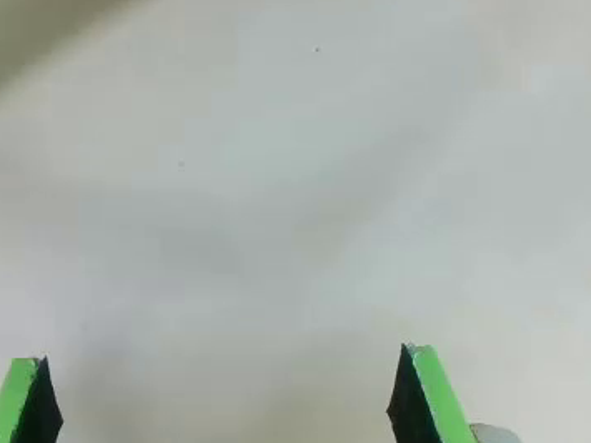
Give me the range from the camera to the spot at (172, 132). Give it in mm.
roughly 240 mm

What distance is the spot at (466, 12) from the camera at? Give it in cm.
roughly 24.4 cm

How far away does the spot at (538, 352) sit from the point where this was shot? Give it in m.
roughly 0.235 m

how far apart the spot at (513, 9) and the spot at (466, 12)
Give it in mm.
roughly 23 mm

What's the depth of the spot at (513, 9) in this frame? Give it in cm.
roughly 24.4 cm

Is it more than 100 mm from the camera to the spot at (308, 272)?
yes

